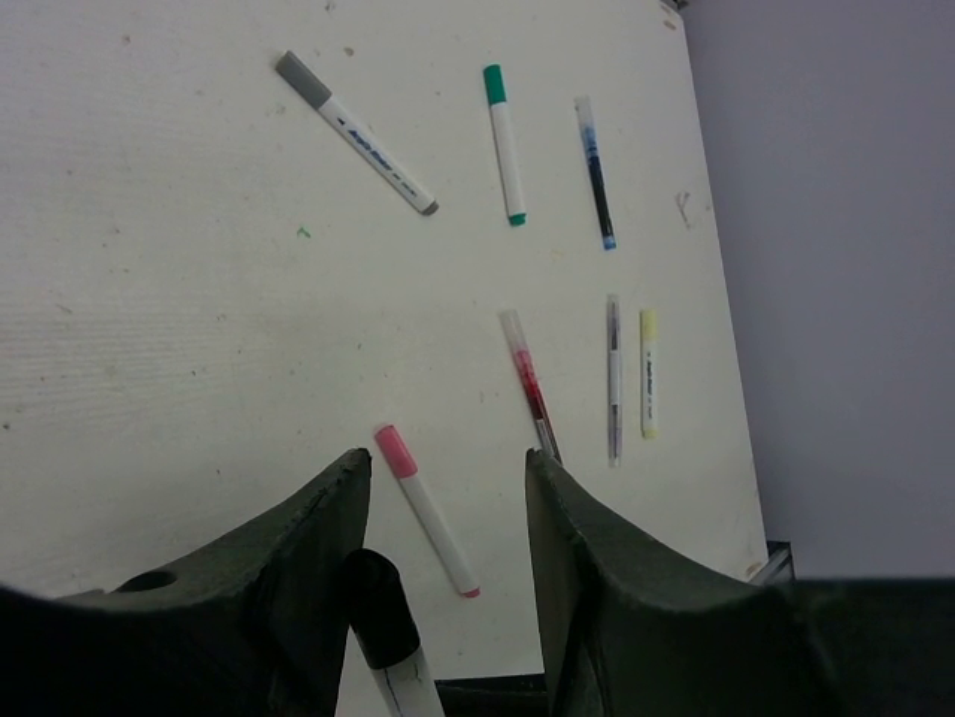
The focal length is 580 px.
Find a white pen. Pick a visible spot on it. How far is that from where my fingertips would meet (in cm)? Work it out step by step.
Where the fingertips would meet: at (454, 459), depth ≈ 14.8 cm
White pen: at (293, 70), depth ≈ 31.6 cm
Ahead = object depth - fingertip depth = 31.6 - 14.8 = 16.8 cm
Right of the fingertips ≈ -9.8 cm
Down from the fingertips ≈ -18.4 cm
Total distance = sqrt(ahead^2 + right^2 + down^2) = sqrt(16.8^2 + (-9.8)^2 + (-18.4)^2) = 26.8 cm
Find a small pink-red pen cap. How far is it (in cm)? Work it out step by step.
Location: (393, 447)
Edge pixels: (384, 428), (408, 476)
Size in the image = sqrt((408 - 384)^2 + (476 - 428)^2) = 54 px
True size ≈ 3.2 cm
Depth = focal length * true size / size in the image = 580 * 3.2 / 54 = 34.4 cm
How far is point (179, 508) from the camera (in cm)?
25.7
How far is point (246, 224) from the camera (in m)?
0.295
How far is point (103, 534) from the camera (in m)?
0.235
